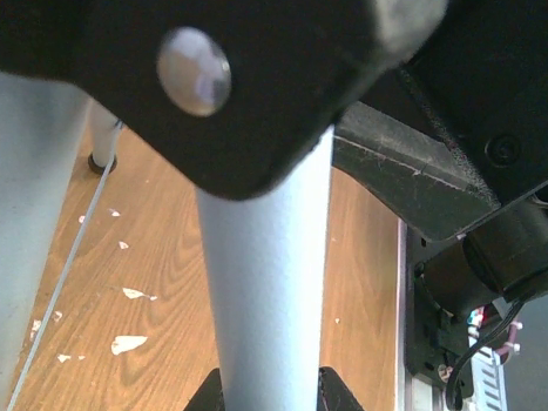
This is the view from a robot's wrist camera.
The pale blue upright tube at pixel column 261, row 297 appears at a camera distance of 51 millimetres.
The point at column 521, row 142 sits 106 millimetres from the camera.
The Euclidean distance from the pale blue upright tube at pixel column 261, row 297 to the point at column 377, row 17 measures 31 millimetres.
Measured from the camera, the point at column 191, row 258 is 338 millimetres away.
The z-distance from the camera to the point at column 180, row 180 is 377 millimetres.
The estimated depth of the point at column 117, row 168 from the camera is 351 millimetres.
